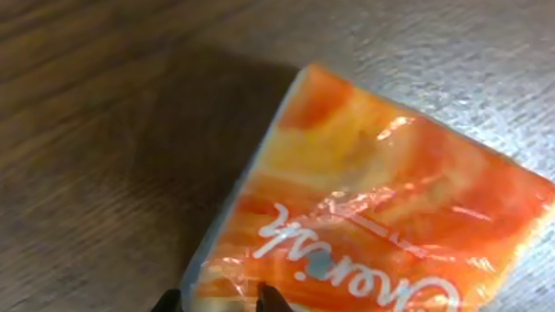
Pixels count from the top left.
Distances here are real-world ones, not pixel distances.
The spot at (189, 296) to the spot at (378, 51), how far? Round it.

The distance is about 7cm.

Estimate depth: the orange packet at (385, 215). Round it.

9cm from the camera.

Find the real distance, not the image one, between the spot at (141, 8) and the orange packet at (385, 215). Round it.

Around 7cm.

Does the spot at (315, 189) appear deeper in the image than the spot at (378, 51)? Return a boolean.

false

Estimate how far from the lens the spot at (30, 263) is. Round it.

Roughly 9cm from the viewpoint.

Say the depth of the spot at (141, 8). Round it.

9cm from the camera.

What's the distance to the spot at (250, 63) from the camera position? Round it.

Roughly 10cm.

